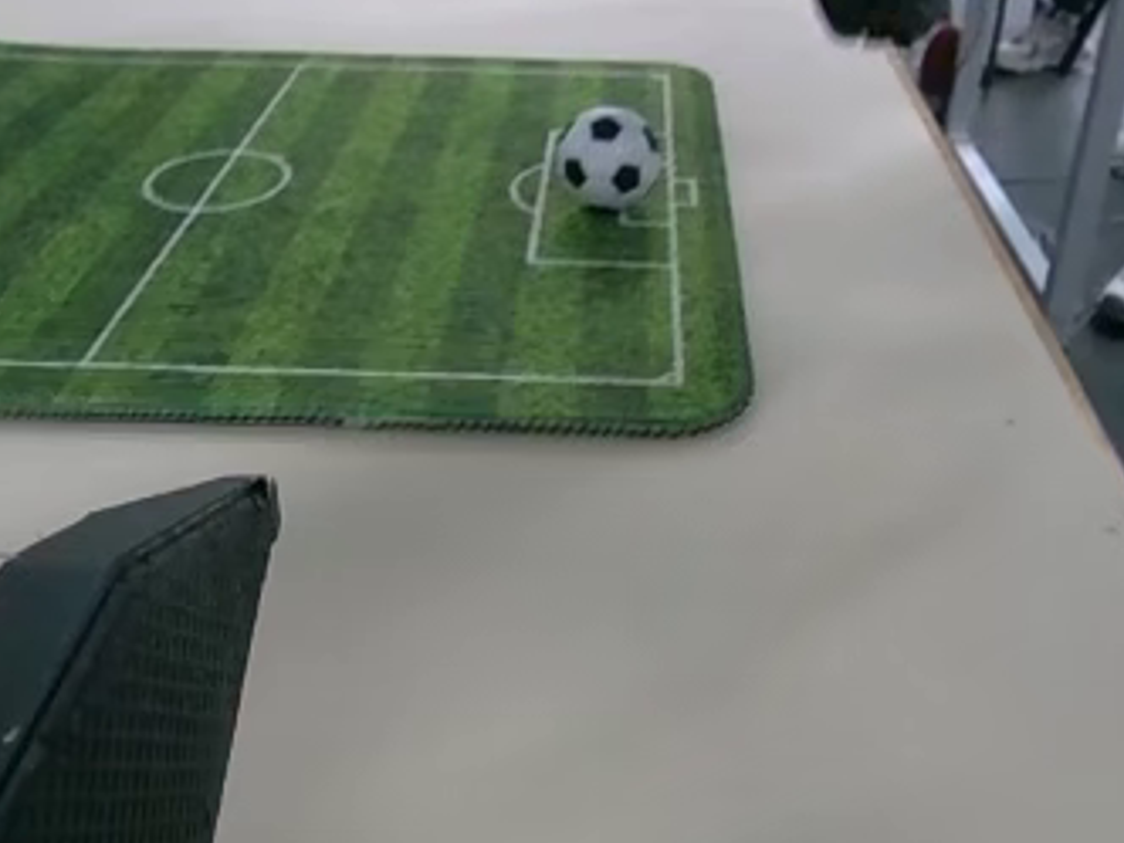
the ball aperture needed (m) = 0.022
